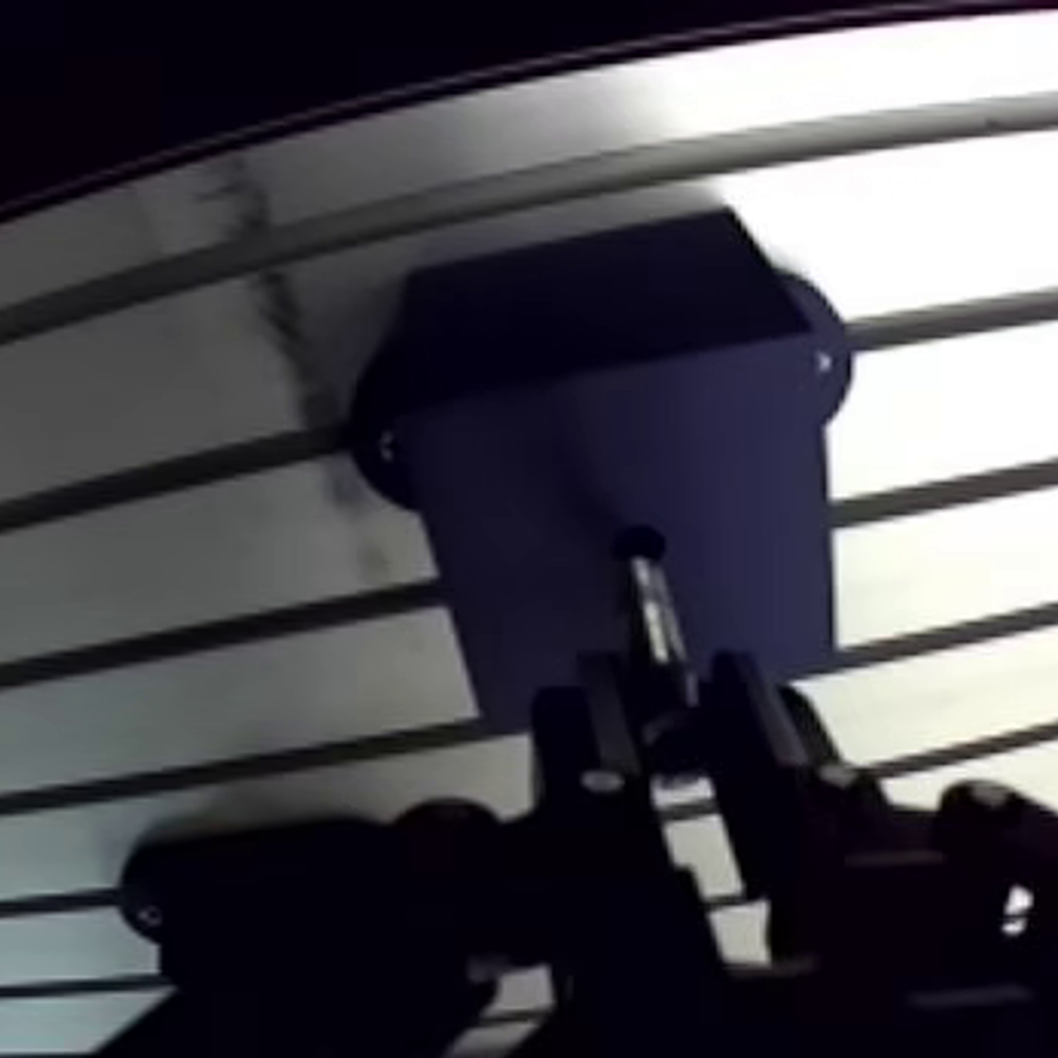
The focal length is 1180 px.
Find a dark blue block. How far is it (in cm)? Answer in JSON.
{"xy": [593, 400], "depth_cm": 19.6}
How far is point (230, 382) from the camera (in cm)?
26.9
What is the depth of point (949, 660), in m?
0.323
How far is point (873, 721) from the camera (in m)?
0.335
